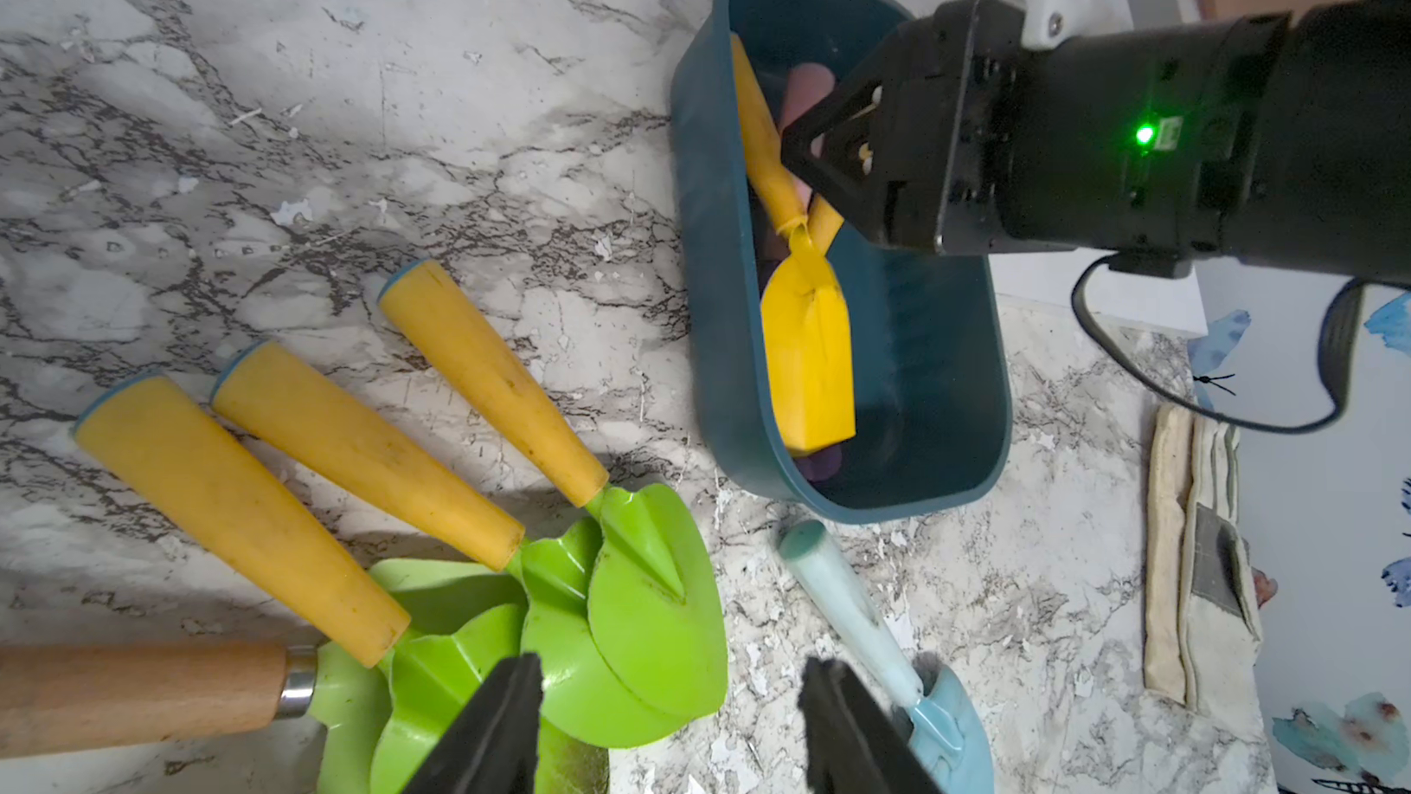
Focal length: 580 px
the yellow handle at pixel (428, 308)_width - 22 millimetres
